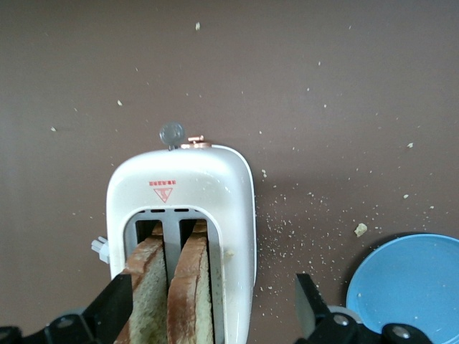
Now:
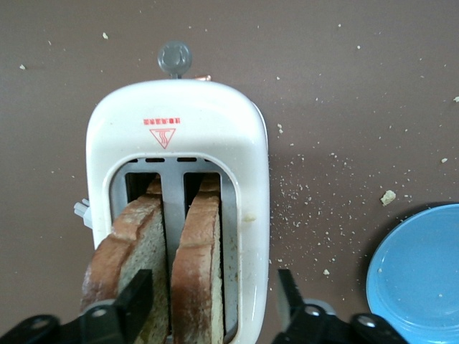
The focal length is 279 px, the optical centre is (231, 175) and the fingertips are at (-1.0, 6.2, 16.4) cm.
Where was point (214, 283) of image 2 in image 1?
[202, 305]
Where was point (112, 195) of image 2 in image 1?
[125, 237]
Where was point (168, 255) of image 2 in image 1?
[168, 284]
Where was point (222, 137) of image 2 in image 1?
[207, 194]
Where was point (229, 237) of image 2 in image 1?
[215, 269]
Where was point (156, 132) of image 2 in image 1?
[158, 190]
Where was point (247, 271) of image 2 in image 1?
[230, 296]
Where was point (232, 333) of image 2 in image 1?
out of view
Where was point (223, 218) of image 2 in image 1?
[210, 254]
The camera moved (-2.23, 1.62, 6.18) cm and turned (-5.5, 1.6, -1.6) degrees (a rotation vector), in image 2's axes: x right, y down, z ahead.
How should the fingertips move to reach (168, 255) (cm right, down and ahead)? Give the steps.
In image 1: (168, 284)
Lens distortion: small
With the camera's turn undone = (168, 284) rotated by (5.5, -1.6, 1.6) degrees = (159, 253)
Disparity in x = 159 - 168 = -9 px, too small to triangulate
Estimated depth: about 20.2 cm
Right of the camera = (x - centre x) * depth / focal length = (168 - 231) * 20.2 / 279 = -4.6 cm
Down from the camera = (y - centre y) * depth / focal length = (255 - 175) * 20.2 / 279 = 5.8 cm
Offset = (right, down, depth) - fingertips = (-4.6, 5.8, 20.2) - (-1.0, 6.2, 16.4) = (-3.6, -0.4, 3.8) cm
Is that point where the fingertips would close? no
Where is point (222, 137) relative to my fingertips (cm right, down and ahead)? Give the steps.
In image 1: (207, 194)
Lens distortion: small
With the camera's turn undone = (207, 194) rotated by (5.5, -1.6, 1.6) degrees = (199, 166)
Disparity in y = 166 - 137 = 29 px
Pixels from centre = 166 - 175 = -9 px
Depth = (focal length * move down - pixels from centre * move ahead) / disparity = (279 * 1.62 - (-9) * 6.18) / 29 = (451.98 - (-55.62)) / 29 = 507.6 / 29 = 17.5 cm
Right of the camera = (x - centre x) * depth / focal length = (222 - 231) * 17.5 / 279 = -0.6 cm
Down from the camera = (y - centre y) * depth / focal length = (137 - 175) * 17.5 / 279 = -2.4 cm
Offset = (right, down, depth) - fingertips = (-0.6, -2.4, 17.5) - (-1.0, 6.2, 16.4) = (0.4, -8.6, 1.1) cm
Is that point where the fingertips would close? no
